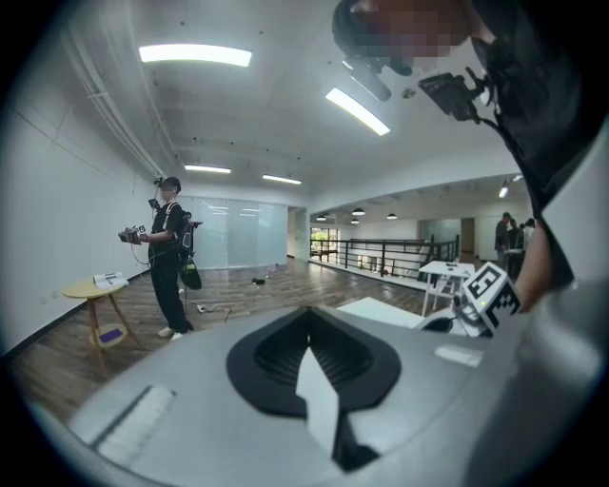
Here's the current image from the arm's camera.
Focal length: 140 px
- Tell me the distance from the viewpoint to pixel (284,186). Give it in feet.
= 17.1
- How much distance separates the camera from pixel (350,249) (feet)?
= 15.2
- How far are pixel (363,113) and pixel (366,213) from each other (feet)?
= 12.5
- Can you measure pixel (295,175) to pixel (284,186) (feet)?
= 2.0
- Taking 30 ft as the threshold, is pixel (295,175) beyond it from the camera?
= No
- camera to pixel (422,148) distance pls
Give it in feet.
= 7.4
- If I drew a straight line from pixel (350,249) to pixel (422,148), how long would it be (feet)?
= 11.2
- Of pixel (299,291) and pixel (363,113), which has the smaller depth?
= pixel (363,113)
